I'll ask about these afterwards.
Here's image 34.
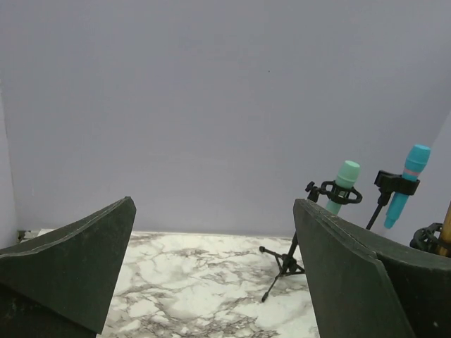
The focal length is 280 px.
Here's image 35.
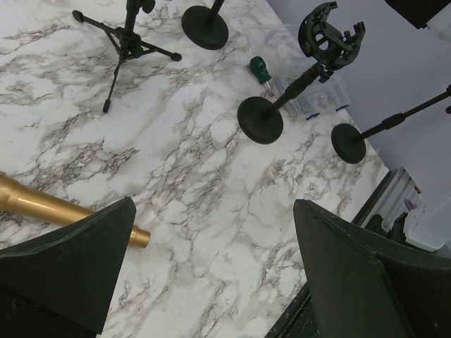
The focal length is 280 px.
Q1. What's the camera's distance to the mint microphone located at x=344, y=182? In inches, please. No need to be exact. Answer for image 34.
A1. Somewhere near 26 inches.

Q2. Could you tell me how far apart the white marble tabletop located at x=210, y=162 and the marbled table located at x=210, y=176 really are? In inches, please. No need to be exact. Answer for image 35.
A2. Looks like 1 inch.

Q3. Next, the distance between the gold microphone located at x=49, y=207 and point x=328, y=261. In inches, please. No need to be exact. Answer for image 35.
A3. roughly 14 inches

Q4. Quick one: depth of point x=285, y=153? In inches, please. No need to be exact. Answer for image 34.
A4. Close to 31 inches.

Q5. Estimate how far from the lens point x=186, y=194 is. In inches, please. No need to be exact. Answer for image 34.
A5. That's 31 inches.

